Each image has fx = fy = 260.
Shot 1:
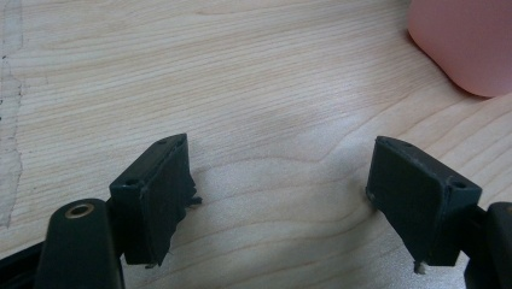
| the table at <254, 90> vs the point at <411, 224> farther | table at <254, 90> |
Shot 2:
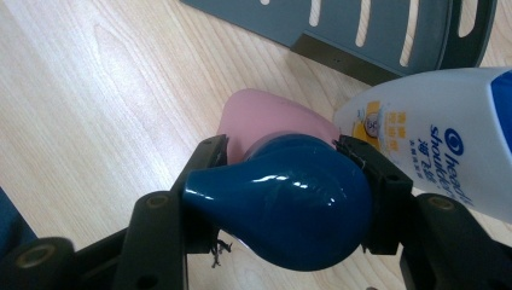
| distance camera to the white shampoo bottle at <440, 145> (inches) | 4.0 |
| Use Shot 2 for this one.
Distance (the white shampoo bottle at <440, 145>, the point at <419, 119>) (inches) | 0.6 |
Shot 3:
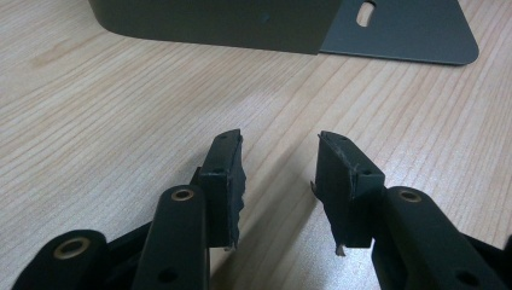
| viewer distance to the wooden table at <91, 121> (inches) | 4.5 |
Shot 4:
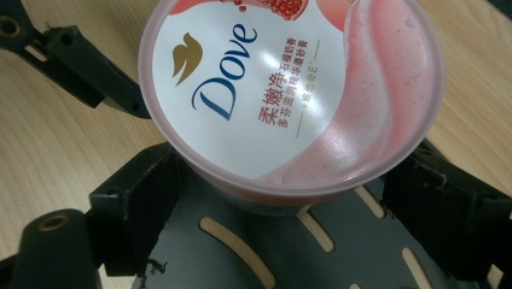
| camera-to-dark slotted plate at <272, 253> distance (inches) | 6.0 |
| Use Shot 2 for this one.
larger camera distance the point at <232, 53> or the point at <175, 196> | point at <232, 53> |
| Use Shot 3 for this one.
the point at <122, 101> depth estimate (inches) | 4.7 |
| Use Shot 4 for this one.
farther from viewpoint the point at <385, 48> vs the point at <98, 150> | point at <98, 150> |
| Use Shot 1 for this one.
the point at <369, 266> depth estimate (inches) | 3.5 |
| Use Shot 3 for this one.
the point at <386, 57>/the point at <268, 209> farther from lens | point at <386, 57> |
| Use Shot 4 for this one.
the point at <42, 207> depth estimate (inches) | 6.0 |
